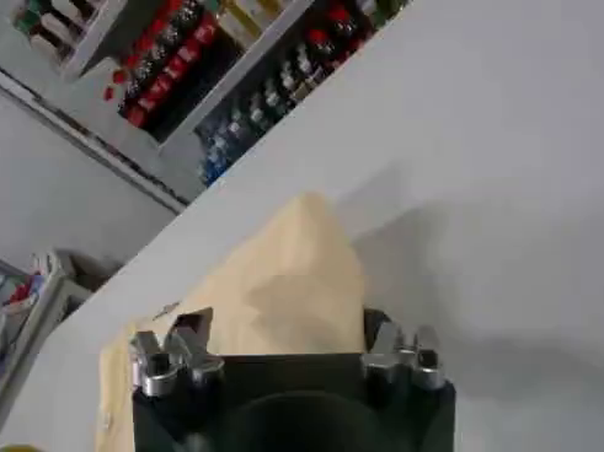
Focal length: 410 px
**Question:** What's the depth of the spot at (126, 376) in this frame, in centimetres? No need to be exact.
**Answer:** roughly 39 cm

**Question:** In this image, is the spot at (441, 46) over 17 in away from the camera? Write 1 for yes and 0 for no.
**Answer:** 0

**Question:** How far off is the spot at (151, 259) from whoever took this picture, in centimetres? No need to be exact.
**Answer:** roughly 54 cm

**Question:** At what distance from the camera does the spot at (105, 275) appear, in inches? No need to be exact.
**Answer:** roughly 107 in

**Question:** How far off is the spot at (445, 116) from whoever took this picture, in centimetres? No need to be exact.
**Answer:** roughly 27 cm

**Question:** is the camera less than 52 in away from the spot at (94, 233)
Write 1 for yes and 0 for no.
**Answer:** 0

